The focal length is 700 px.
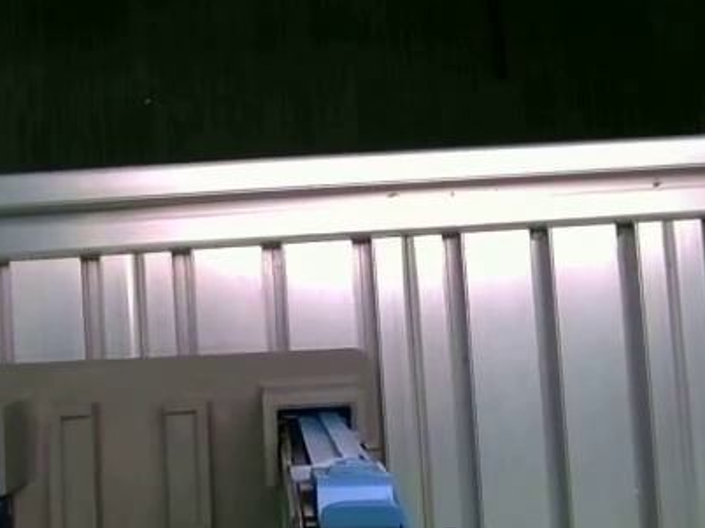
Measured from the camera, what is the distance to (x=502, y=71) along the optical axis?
1.158 m

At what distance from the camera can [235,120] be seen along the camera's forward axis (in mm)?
1108

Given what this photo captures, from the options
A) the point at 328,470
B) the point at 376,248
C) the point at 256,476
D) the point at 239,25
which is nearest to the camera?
the point at 328,470

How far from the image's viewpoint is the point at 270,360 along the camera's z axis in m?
0.293

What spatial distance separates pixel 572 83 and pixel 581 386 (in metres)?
0.959

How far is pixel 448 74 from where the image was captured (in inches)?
45.20

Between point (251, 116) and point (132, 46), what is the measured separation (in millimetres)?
224

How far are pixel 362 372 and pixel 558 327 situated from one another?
91mm

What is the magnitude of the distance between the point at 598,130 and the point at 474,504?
3.223 feet

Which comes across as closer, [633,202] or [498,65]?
[633,202]

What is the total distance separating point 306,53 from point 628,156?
879mm

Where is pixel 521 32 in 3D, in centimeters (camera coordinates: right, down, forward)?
(27.6, -37.9, 116.8)

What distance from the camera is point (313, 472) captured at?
0.167 metres

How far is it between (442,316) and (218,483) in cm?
12.0

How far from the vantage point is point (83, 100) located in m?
1.087

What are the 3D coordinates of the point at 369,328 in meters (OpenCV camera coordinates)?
(0.007, 0.029, 0.307)

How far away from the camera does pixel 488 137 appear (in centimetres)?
114.8

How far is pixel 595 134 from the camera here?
1168 millimetres

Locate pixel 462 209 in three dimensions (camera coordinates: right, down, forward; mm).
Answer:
(48, -24, 314)

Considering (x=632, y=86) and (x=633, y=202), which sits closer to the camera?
(x=633, y=202)

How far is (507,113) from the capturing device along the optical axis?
115.2 centimetres

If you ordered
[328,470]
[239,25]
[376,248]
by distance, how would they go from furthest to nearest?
[239,25] > [376,248] > [328,470]

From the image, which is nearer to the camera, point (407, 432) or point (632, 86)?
point (407, 432)
